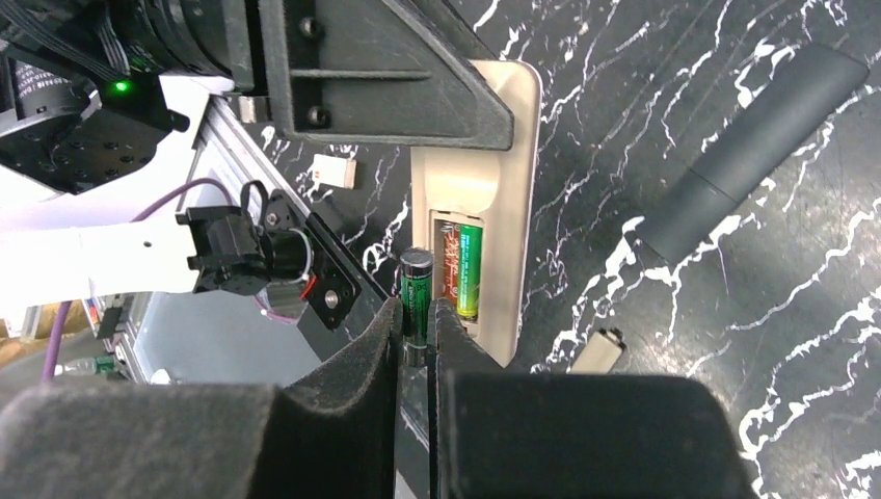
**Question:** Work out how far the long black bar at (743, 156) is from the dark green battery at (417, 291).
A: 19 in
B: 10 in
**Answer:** B

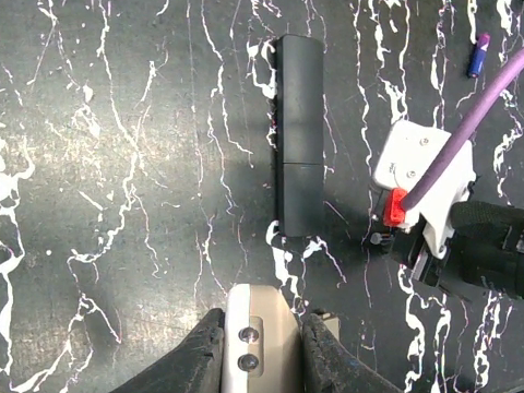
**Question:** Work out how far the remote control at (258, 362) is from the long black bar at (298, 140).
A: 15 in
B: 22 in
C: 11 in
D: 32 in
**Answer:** C

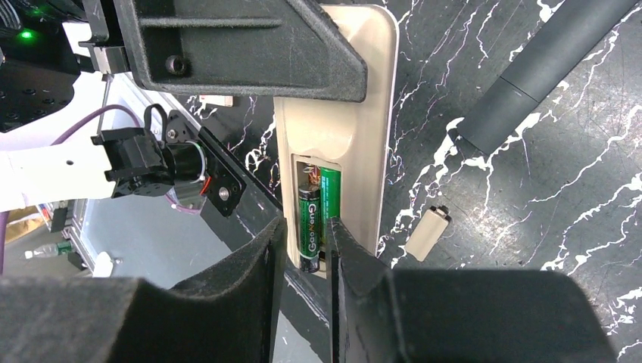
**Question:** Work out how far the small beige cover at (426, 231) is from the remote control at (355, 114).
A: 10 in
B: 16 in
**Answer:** A

